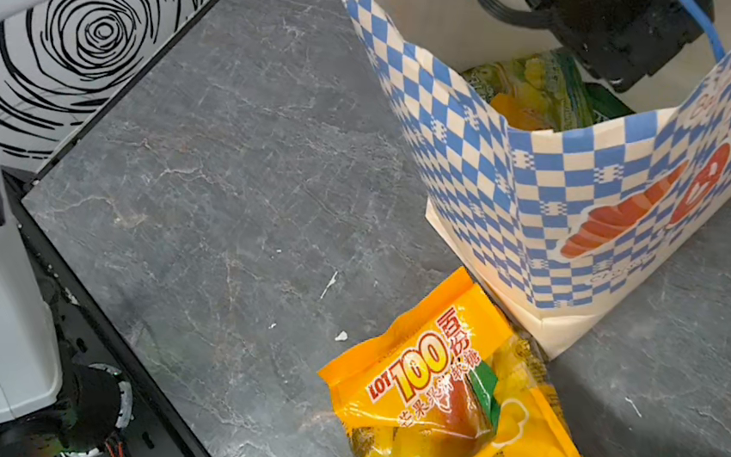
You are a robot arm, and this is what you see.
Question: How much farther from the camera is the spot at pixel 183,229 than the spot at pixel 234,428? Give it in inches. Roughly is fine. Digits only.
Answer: 3

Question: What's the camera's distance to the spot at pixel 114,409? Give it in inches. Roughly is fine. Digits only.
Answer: 20

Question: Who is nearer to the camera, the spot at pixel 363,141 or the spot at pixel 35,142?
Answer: spot at pixel 363,141

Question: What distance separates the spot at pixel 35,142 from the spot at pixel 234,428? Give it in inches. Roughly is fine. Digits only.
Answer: 16

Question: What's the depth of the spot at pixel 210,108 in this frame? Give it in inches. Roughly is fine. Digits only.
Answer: 24

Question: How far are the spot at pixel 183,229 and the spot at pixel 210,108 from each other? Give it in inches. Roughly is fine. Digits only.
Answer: 5

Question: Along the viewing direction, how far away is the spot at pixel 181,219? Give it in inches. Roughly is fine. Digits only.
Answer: 23

